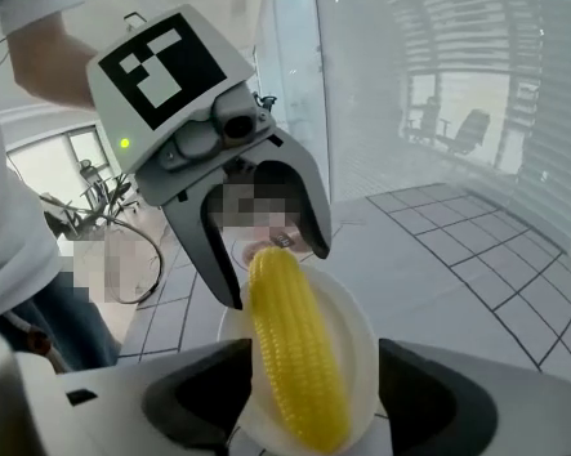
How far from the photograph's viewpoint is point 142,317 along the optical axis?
20.1 cm

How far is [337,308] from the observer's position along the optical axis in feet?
0.491

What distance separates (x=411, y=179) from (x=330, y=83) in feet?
2.058

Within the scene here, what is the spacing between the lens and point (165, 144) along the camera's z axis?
10.6cm

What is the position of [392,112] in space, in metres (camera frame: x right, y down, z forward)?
(0.292, -0.338, 0.464)

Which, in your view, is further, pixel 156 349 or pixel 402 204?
pixel 402 204

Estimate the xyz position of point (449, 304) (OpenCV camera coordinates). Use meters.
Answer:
(0.148, 0.068, 0.130)

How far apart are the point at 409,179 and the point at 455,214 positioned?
0.888ft

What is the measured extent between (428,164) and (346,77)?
1.655 ft

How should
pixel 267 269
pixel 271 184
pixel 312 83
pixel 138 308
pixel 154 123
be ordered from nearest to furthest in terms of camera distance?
pixel 154 123
pixel 267 269
pixel 271 184
pixel 138 308
pixel 312 83

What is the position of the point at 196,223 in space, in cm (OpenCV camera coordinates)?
(-5.6, -0.3, 12.0)

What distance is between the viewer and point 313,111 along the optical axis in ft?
3.465

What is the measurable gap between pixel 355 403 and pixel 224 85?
209 mm

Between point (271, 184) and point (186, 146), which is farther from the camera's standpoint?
point (271, 184)

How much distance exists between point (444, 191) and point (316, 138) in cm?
97.1

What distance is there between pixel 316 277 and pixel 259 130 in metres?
0.135

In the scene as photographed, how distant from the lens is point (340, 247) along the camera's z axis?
23.3cm

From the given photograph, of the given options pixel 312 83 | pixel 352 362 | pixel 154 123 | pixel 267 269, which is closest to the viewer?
pixel 154 123

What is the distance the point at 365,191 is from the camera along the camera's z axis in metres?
0.744

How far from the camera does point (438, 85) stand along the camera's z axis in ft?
0.943

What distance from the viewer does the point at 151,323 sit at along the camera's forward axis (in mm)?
190

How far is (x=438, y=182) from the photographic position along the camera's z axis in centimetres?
36.8
